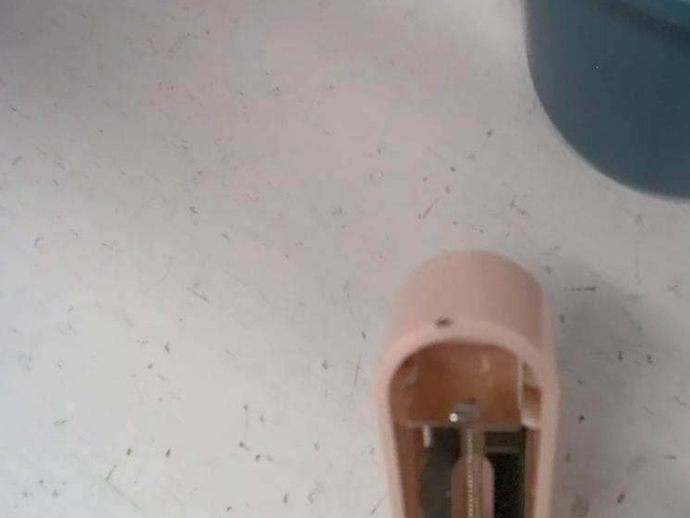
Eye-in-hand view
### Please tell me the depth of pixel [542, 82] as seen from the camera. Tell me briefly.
Approximately 0.138 metres.

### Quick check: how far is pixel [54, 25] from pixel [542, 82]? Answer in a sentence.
They're about 0.142 metres apart.

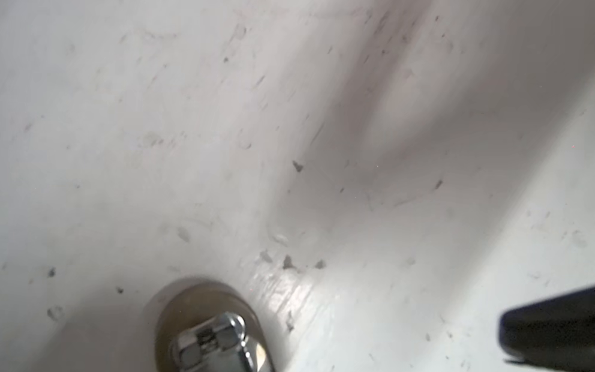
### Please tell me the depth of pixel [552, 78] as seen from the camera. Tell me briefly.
Approximately 0.144 metres.

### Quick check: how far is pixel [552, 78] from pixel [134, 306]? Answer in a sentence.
They're about 0.146 metres apart.

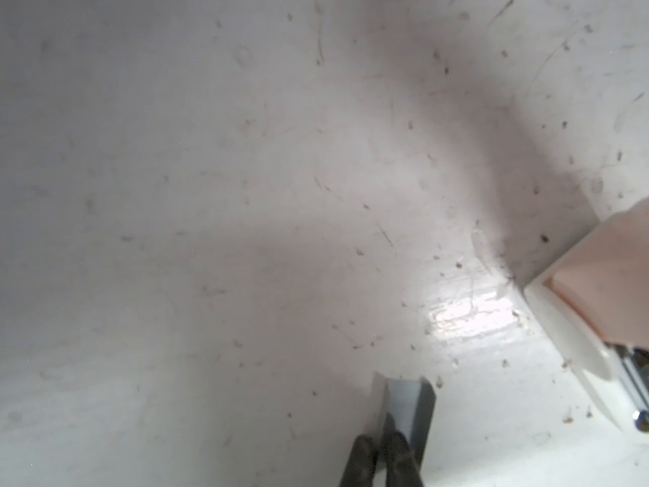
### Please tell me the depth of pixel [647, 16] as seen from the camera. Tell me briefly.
Approximately 0.069 metres.

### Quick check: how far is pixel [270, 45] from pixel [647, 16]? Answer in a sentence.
They're about 0.086 metres apart.

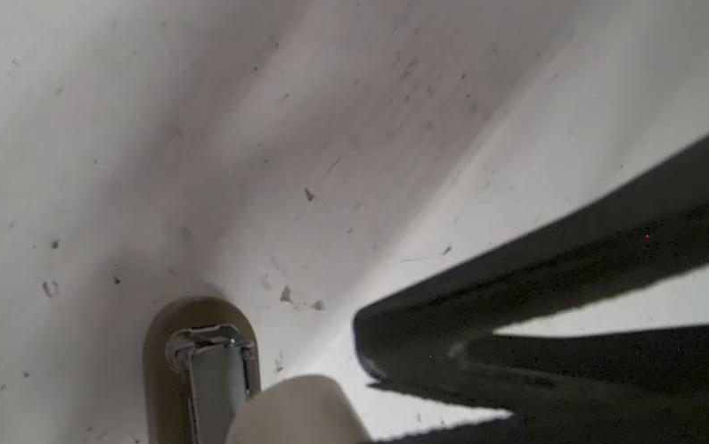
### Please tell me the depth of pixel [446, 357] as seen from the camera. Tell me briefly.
Approximately 0.097 metres.

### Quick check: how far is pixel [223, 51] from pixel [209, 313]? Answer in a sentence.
They're about 0.060 metres apart.

